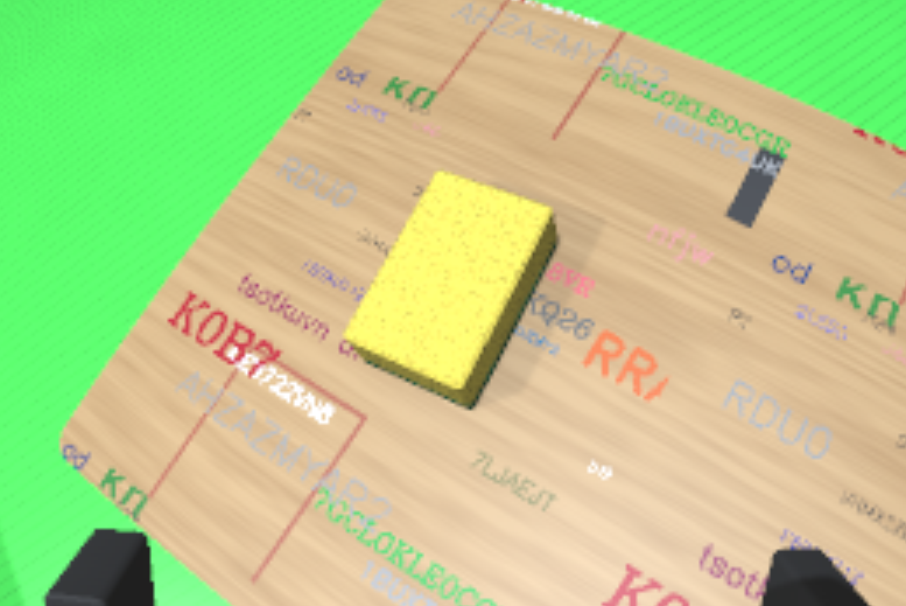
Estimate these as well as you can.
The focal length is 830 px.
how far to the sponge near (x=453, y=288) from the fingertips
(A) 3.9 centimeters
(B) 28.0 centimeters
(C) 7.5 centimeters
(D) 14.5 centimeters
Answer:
B
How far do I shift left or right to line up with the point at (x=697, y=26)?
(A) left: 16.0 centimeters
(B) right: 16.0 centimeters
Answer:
B
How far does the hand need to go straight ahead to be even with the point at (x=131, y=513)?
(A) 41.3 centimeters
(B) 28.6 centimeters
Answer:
B
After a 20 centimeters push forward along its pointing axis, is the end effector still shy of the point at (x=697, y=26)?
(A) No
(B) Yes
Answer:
B
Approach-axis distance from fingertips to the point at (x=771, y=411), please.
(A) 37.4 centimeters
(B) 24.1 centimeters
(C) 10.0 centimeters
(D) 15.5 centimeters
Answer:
B
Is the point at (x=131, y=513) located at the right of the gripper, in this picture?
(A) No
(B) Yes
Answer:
A
